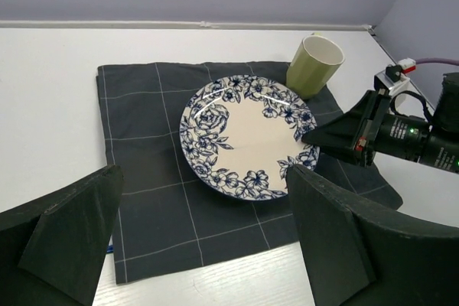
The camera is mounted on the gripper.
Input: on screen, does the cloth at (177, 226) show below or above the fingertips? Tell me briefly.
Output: The cloth at (177, 226) appears below the fingertips in the frame.
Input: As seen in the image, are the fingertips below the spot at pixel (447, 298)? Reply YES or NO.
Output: NO.
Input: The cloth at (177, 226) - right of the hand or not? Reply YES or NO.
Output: NO
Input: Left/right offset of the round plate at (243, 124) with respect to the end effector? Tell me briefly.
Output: Maybe 5.2cm right.
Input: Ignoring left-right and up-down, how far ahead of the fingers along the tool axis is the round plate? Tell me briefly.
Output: 24.5cm from the fingertips.
